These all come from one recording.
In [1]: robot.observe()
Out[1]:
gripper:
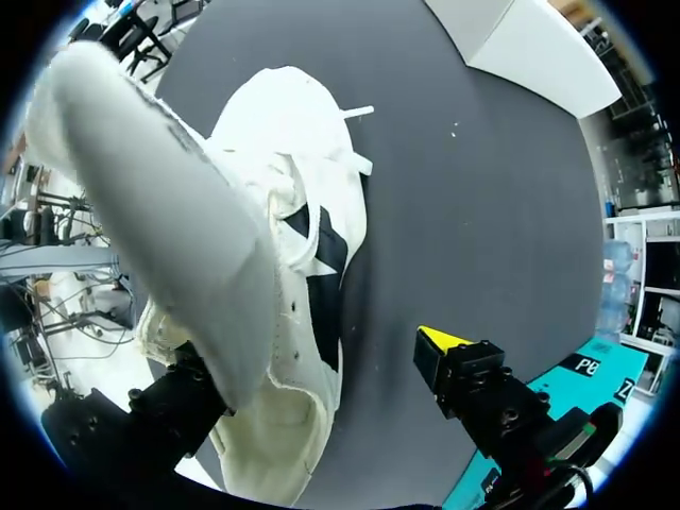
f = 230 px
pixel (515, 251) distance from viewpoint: 6.8 inches
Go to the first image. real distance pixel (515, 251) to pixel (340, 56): 10.5 inches
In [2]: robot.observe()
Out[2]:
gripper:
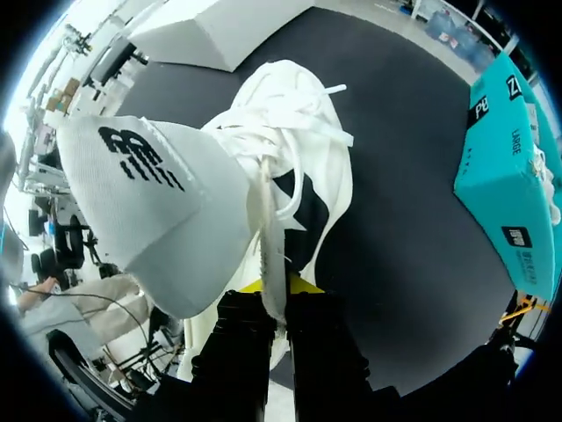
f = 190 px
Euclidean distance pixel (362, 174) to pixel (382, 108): 4.3 inches
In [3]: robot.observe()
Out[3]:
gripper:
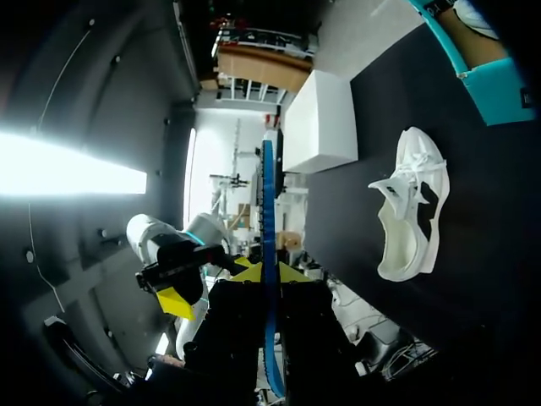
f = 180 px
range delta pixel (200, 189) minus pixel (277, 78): 62.0 inches
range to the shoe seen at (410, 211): 8.4 inches
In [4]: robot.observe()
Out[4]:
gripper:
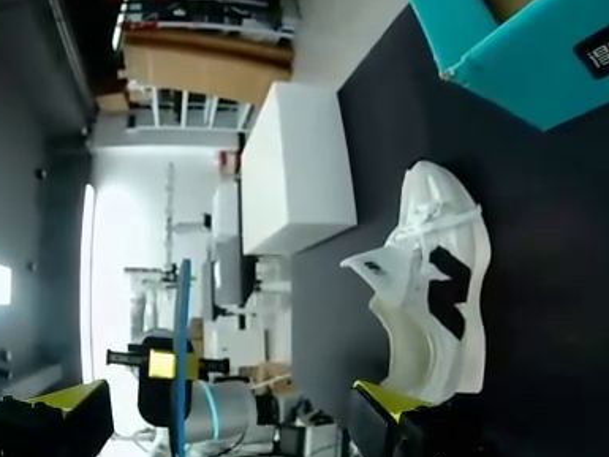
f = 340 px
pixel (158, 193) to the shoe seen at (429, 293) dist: 189.4 inches
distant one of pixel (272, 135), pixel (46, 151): pixel (46, 151)
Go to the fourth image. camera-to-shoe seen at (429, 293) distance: 13.1 inches
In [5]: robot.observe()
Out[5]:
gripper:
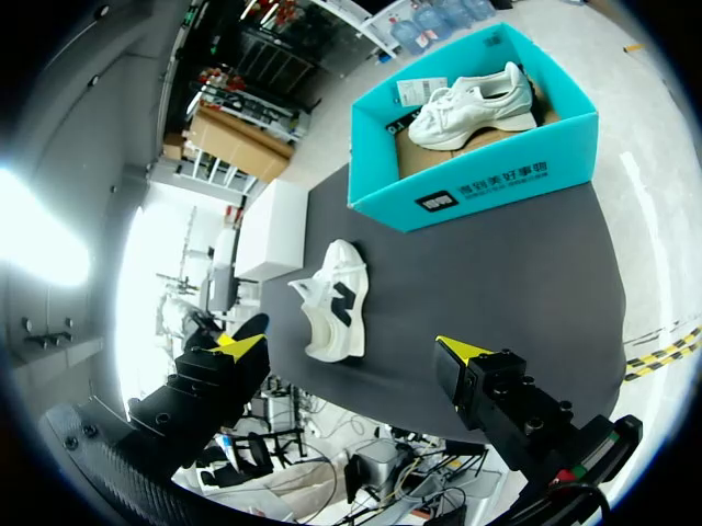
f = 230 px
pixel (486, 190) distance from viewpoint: 11.4 inches
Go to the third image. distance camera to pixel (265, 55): 95.7 inches
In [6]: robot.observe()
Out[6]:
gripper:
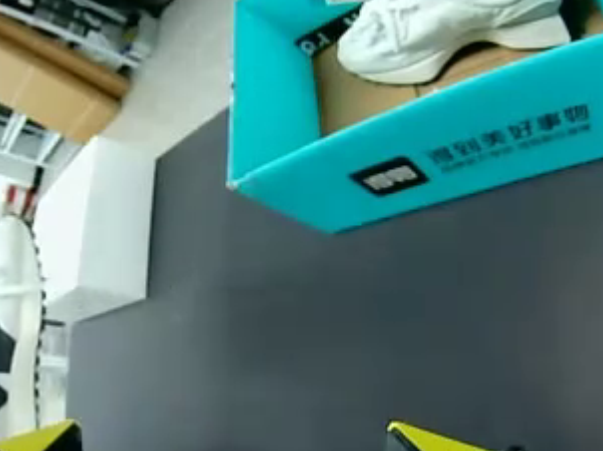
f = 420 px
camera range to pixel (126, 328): 29.2 inches
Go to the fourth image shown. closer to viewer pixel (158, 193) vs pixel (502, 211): pixel (502, 211)
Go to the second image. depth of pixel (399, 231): 7.8 inches
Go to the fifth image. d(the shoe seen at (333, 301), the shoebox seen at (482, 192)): 14.0 inches
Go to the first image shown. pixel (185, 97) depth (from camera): 6.5 inches
